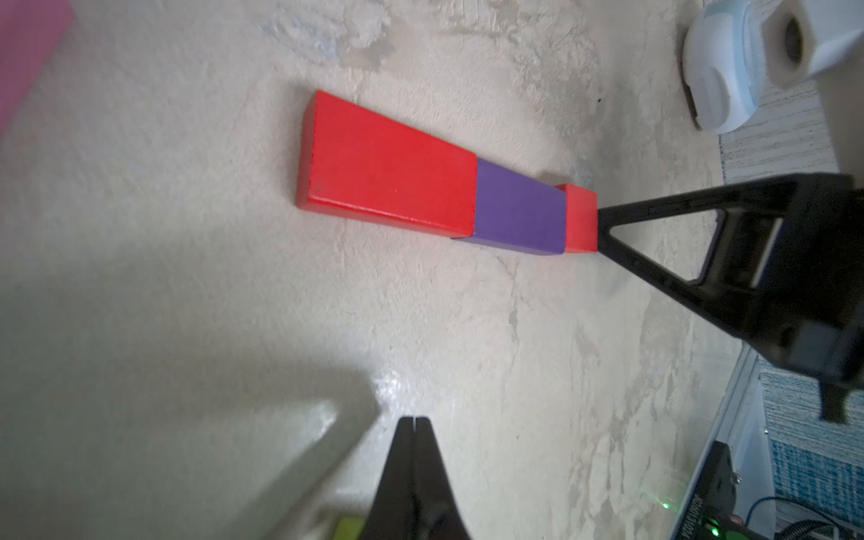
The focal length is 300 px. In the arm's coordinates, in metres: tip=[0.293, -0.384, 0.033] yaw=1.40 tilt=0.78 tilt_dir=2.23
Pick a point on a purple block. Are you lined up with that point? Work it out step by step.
Purple block: at (520, 218)
Going straight down, the gripper lands at: (398, 418)
Error right in the picture ≈ 0.051 m
Error up in the picture ≈ 0.071 m
Picture right, in the arm's axes = (cos(yaw), sin(yaw)) = (cos(1.40), sin(1.40)) = (0.170, 0.985)
Picture up, in the arm's axes = (-sin(yaw), cos(yaw)) = (-0.985, 0.170)
Move = error right × picture right + error up × picture up = 0.051 × (0.170, 0.985) + 0.071 × (-0.985, 0.170) = (-0.061, 0.062) m
Goal = tip + move = (0.293, -0.384) + (-0.061, 0.062) = (0.232, -0.322) m
Distance to move = √((-0.061)² + 0.062²) = 0.087 m
Lined up (within 0.02 m)? 0.087 ≥ 0.02, so no
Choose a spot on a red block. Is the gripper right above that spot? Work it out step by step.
Red block: at (379, 173)
Going straight down, the gripper lands at: (398, 418)
Error right in the picture ≈ -0.015 m
Error up in the picture ≈ 0.076 m
Picture right, in the arm's axes = (cos(yaw), sin(yaw)) = (cos(1.40), sin(1.40)) = (0.170, 0.985)
Picture up, in the arm's axes = (-sin(yaw), cos(yaw)) = (-0.985, 0.170)
Move = error right × picture right + error up × picture up = -0.015 × (0.170, 0.985) + 0.076 × (-0.985, 0.170) = (-0.077, -0.002) m
Goal = tip + move = (0.293, -0.384) + (-0.077, -0.002) = (0.216, -0.386) m
Distance to move = √((-0.077)² + (-0.002)²) = 0.077 m
Lined up (within 0.02 m)? 0.077 ≥ 0.02, so no
